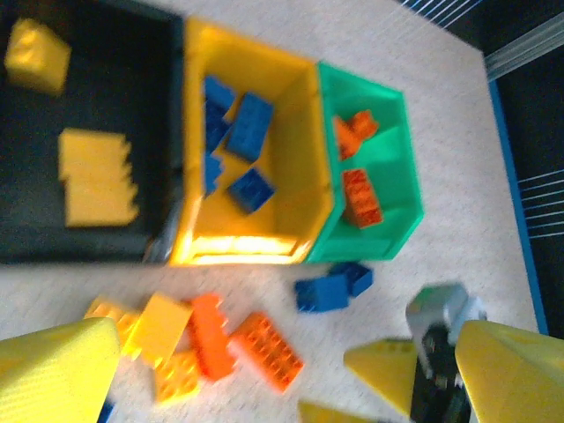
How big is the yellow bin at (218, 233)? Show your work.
True span: about 18.1 cm
Endpoints: (249, 261), (263, 44)
Span in the image = sqrt((263 - 249)^2 + (261 - 44)^2) = 217 px
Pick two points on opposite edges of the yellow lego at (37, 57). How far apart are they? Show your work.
True span: about 4.5 cm
Endpoints: (30, 88), (46, 26)
Span in the image = sqrt((46 - 30)^2 + (88 - 26)^2) = 64 px
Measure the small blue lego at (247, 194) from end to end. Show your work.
True span: about 3.3 cm
Endpoints: (238, 203), (263, 179)
Span in the image = sqrt((263 - 238)^2 + (203 - 179)^2) = 35 px
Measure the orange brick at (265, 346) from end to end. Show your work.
True span: about 6.7 cm
Endpoints: (244, 322), (294, 379)
Span in the image = sqrt((294 - 244)^2 + (379 - 322)^2) = 76 px
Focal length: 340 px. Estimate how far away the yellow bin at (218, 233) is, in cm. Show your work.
Distance from the camera = focal length * true span / span in the image = 340 * 18.1 / 217 = 28.4 cm
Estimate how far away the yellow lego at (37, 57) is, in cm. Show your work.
Distance from the camera = focal length * true span / span in the image = 340 * 4.5 / 64 = 23.9 cm
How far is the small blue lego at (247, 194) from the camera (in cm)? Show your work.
Distance from the camera = focal length * true span / span in the image = 340 * 3.3 / 35 = 32.1 cm
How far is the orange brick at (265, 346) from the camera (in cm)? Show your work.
Distance from the camera = focal length * true span / span in the image = 340 * 6.7 / 76 = 30.0 cm
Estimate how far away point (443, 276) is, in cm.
46.8
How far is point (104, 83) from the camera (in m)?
0.283
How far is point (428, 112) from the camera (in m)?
0.543
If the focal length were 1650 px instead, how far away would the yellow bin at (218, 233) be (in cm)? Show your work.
Distance from the camera = focal length * true span / span in the image = 1650 * 18.1 / 217 = 137.6 cm
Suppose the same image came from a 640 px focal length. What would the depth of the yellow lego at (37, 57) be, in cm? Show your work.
Distance from the camera = focal length * true span / span in the image = 640 * 4.5 / 64 = 45.0 cm
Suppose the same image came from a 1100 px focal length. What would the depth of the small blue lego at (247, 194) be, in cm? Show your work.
Distance from the camera = focal length * true span / span in the image = 1100 * 3.3 / 35 = 103.7 cm
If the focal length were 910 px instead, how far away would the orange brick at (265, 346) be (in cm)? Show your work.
Distance from the camera = focal length * true span / span in the image = 910 * 6.7 / 76 = 80.2 cm
